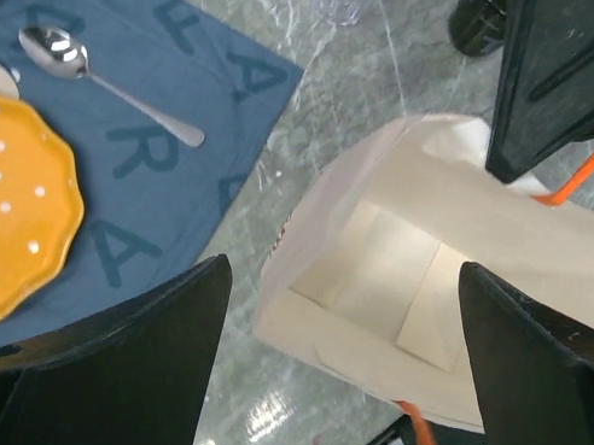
Left or right of the gripper: the spoon at 51,47?
A. right B. left
B
How far is the dark cup at 477,21 from me, looking through this camera?
A. 46.1 centimetres B. 21.4 centimetres C. 31.4 centimetres
A
Which side would I find the dark cup at 477,21 on relative to my fingers, left or right?
A. left B. right
B
what depth is the orange dotted plate at 29,198 at
A. 10.9 centimetres B. 20.4 centimetres C. 5.8 centimetres D. 38.2 centimetres
D
how far do the fingers have to go forward to get to the spoon at 51,47
A. 27.7 centimetres B. 214.9 centimetres C. 108.5 centimetres D. 54.8 centimetres
A
